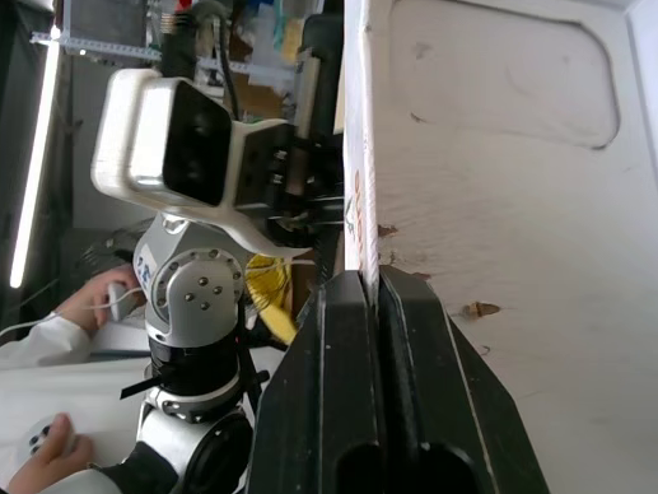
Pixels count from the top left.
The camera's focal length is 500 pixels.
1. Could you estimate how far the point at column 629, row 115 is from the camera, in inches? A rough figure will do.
The point at column 629, row 115 sits about 6in away.
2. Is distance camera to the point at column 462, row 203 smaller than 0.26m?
Yes
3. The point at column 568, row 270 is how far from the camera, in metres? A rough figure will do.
Its depth is about 0.12m.
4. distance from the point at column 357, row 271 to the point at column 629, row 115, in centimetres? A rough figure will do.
Roughly 11cm in a straight line.
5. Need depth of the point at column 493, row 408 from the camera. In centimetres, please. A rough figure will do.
About 6cm from the camera.
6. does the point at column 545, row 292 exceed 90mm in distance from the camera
Yes
